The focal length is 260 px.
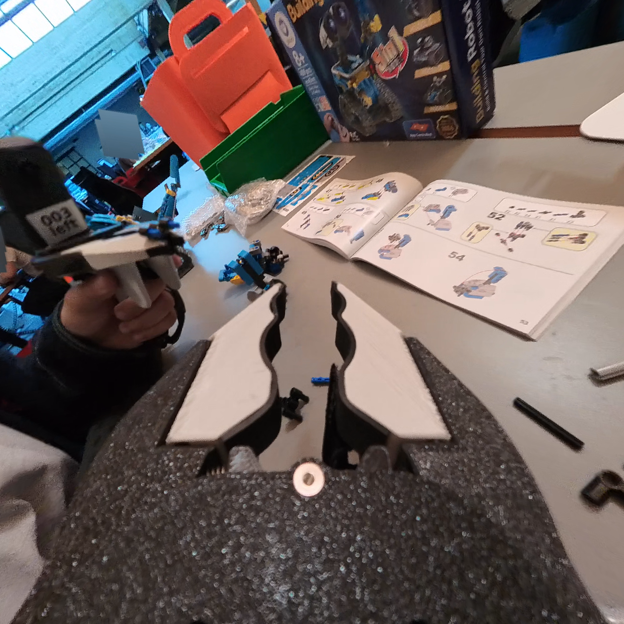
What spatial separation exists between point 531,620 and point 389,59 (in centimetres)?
46.6

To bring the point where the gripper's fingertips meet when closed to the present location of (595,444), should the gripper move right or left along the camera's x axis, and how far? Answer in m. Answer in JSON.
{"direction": "right", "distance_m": 0.138}

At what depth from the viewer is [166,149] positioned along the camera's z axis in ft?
8.44

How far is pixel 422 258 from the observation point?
0.792 ft

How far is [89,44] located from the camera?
14.170ft

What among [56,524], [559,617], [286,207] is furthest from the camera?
[286,207]

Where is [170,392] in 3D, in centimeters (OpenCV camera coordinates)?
(-4.0, 2.3, 7.4)

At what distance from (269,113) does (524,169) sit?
655 millimetres

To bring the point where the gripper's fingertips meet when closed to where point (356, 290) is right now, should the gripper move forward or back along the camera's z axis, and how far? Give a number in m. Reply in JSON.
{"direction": "forward", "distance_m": 0.117}

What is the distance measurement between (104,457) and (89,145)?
271.75 inches

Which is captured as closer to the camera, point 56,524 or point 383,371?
point 383,371

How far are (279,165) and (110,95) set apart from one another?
6.43m

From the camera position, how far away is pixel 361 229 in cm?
30.3

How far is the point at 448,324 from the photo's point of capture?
0.20 m

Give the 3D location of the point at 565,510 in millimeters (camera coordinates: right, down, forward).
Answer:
(115, 90, 119)

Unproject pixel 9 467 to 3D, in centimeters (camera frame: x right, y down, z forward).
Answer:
(-28.3, 14.6, 24.5)

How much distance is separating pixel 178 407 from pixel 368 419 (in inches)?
1.98

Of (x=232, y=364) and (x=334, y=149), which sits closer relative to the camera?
(x=232, y=364)

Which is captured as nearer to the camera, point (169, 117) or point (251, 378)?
point (251, 378)

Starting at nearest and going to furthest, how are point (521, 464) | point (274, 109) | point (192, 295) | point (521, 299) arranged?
point (521, 464), point (521, 299), point (192, 295), point (274, 109)

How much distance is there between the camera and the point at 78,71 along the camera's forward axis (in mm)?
4363

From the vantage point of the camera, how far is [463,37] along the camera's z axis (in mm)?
267

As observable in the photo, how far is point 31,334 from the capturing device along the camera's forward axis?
3.20 m

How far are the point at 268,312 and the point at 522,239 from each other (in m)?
0.22

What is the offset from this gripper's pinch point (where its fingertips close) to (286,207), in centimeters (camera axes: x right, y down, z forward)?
(-4.7, -17.7, 33.0)

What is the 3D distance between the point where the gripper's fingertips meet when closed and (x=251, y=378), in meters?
0.08

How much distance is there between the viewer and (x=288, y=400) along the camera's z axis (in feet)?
0.69
